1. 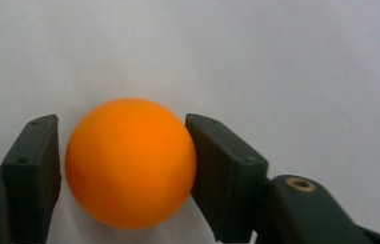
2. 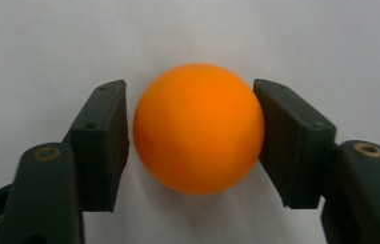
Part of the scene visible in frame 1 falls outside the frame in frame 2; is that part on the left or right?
Right
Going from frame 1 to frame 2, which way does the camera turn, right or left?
Left
